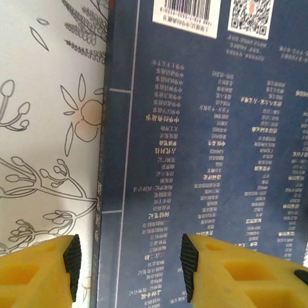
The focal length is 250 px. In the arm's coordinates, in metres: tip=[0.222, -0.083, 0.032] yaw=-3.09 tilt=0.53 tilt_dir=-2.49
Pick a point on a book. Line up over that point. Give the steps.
Book: at (208, 148)
Going straight down, the gripper lands at: (117, 230)
Offset right in the image ≈ 0.047 m
Offset up in the image ≈ 0.033 m
Image right, in the arm's axes = (cos(yaw), sin(yaw)) = (cos(-3.09), sin(-3.09)) = (-0.999, -0.052)
Image up, in the arm's axes = (-sin(yaw), cos(yaw)) = (0.052, -0.999)
Move = offset right × image right + offset up × image up = 0.047 × (-0.999, -0.052) + 0.033 × (0.052, -0.999) = (-0.045, -0.035) m
New position = tip + move = (0.222, -0.083) + (-0.045, -0.035) = (0.177, -0.118) m
Length of the move = √((-0.045)² + (-0.035)²) = 0.057 m
Lined up already (within 0.02 m)? 0.057 ≥ 0.02, so no
